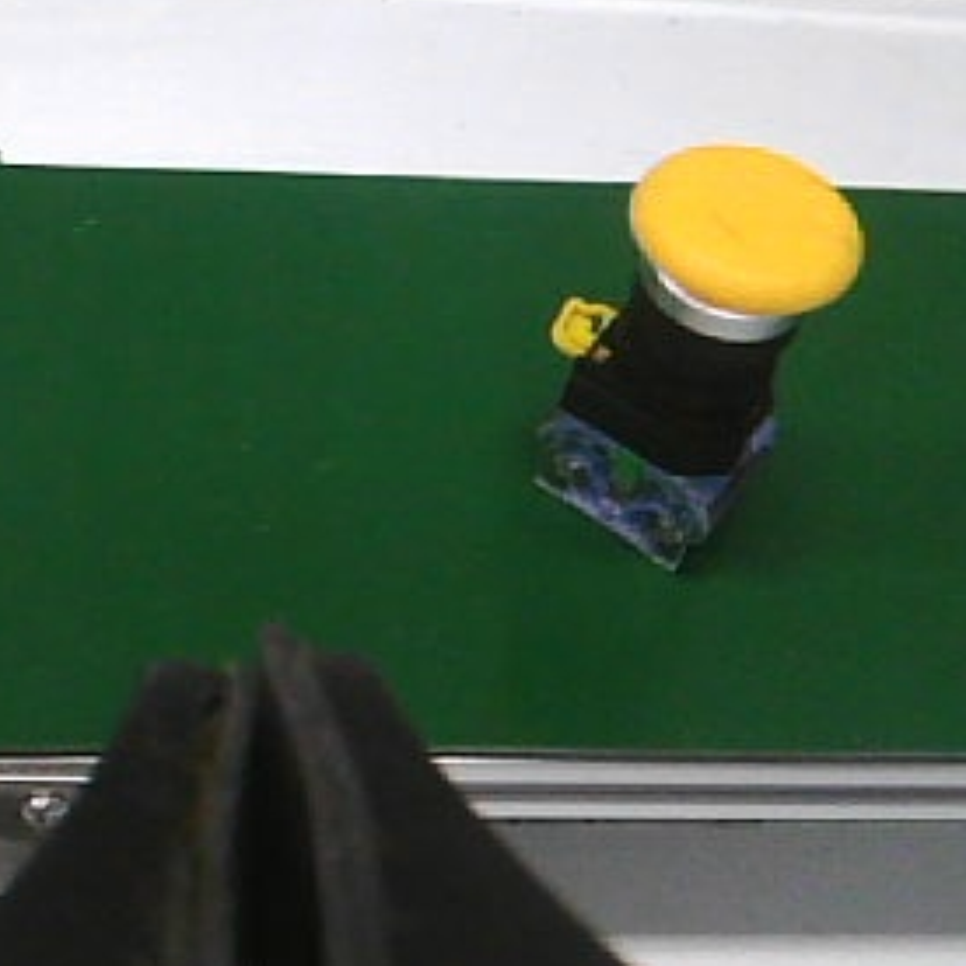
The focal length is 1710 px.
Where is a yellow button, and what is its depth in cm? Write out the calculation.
Pixel: (743, 225)
Endpoints: (635, 231), (859, 231)
Size in the image = 859 - 635 = 224 px
True size ≈ 3.6 cm
Depth = focal length · true size / size in the image = 1710 · 3.6 / 224 = 27.5 cm
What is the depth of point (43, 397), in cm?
34.2
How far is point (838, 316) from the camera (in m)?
0.377
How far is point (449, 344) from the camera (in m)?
0.362
